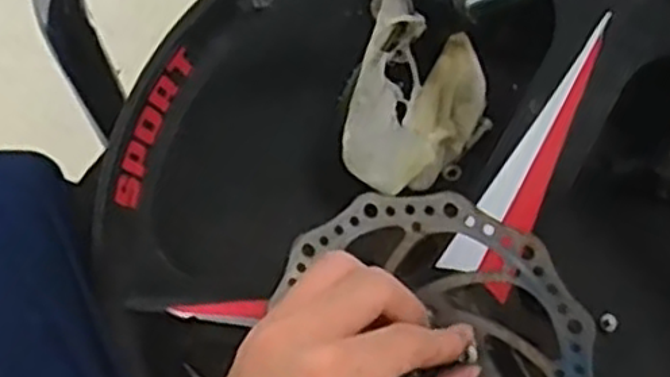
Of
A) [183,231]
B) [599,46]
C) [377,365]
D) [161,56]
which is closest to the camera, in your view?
[377,365]

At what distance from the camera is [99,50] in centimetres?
49.2

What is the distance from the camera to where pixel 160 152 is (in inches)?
19.02

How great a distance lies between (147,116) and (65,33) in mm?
64

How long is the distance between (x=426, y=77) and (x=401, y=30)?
0.205 feet

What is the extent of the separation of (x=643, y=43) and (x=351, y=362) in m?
0.195

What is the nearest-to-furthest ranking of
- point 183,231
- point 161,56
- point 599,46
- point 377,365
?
point 377,365
point 599,46
point 161,56
point 183,231

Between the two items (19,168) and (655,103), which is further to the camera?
(19,168)

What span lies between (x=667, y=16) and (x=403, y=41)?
152 millimetres

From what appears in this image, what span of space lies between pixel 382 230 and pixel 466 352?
0.064m

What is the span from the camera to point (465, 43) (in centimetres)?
53.3

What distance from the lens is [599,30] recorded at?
0.376 m

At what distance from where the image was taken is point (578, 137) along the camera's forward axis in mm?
392

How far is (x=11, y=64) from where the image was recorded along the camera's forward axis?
1.050 m

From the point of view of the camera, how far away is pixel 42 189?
53.5cm

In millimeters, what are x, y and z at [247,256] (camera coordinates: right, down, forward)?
(-50, 39, 503)

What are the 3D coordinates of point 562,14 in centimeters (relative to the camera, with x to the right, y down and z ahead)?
(10.4, -8.0, 38.4)

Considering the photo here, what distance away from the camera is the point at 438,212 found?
1.227 feet

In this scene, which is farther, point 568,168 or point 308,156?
point 308,156

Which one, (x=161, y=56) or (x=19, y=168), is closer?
(x=161, y=56)

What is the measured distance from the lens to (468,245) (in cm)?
42.6

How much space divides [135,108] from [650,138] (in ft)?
0.944

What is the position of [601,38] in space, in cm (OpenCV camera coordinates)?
(12.0, -6.7, 37.6)
